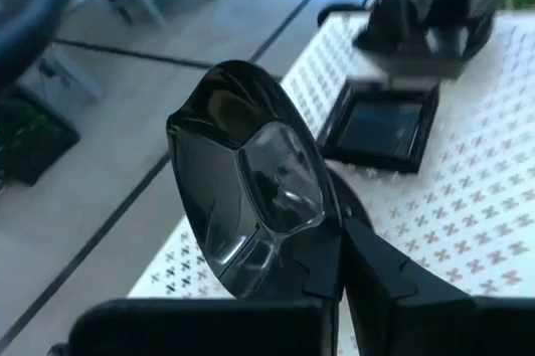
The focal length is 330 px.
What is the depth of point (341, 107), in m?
0.22
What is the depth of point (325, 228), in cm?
9.7
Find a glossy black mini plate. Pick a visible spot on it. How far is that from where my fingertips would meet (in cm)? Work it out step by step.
Where the fingertips would meet: pixel (342, 235), depth ≈ 11.0 cm
Glossy black mini plate: pixel (375, 130), depth ≈ 20.4 cm
Forward = object depth - fingertip depth = 20.4 - 11.0 = 9.4 cm
Right of the fingertips ≈ 3.0 cm
Down from the fingertips ≈ -4.9 cm
Distance = √(forward² + right² + down²) = √(9.4² + 3.0² + (-4.9)²) = 11.0 cm
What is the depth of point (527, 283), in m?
0.15
